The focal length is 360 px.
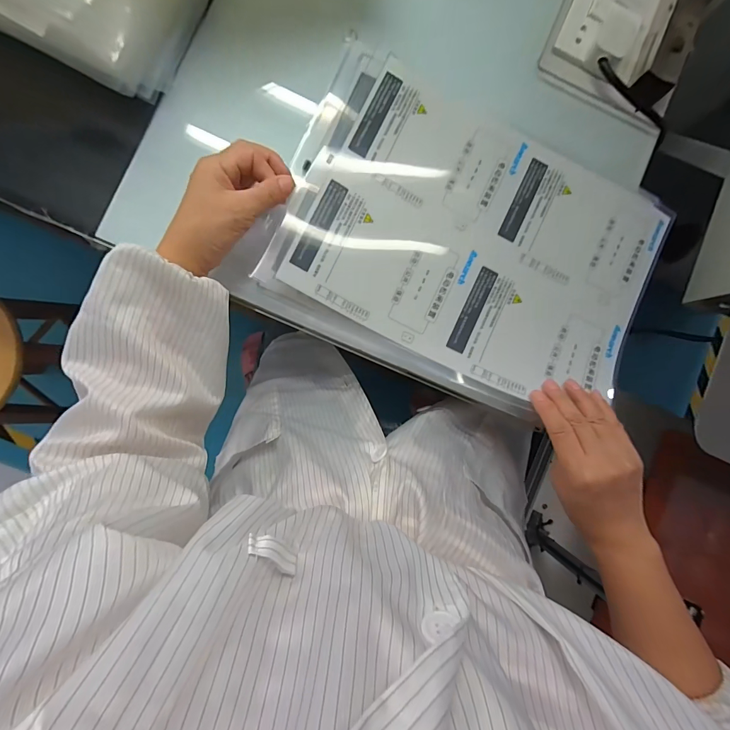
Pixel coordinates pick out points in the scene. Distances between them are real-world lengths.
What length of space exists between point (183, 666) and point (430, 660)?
0.300 ft

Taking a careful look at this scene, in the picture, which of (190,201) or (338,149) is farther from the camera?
(338,149)

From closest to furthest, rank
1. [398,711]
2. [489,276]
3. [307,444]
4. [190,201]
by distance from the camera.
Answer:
[398,711]
[190,201]
[307,444]
[489,276]

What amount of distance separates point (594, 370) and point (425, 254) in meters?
0.22

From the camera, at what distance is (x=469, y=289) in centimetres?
38.7

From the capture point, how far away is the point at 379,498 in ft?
0.94

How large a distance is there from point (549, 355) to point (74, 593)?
412mm

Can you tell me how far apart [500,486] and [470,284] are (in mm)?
237

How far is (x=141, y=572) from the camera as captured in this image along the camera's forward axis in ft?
0.50

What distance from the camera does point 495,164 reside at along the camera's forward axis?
394 millimetres

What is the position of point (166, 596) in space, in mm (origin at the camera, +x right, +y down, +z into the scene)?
(-77, 90, 140)

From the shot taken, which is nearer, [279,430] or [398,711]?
[398,711]

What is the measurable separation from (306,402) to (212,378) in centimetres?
14.3

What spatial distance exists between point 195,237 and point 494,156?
323mm

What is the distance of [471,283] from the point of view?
388mm

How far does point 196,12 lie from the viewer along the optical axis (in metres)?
0.37

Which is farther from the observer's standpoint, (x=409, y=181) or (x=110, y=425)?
(x=409, y=181)

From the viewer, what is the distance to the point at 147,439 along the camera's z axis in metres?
0.28

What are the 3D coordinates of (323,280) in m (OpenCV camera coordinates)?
(-0.041, -0.084, 0.356)

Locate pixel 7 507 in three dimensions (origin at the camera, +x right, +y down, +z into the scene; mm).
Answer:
(-228, 91, 229)

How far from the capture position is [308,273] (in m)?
0.35

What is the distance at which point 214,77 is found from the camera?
591 millimetres

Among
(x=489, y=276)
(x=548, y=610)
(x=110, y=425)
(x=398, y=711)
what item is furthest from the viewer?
(x=489, y=276)
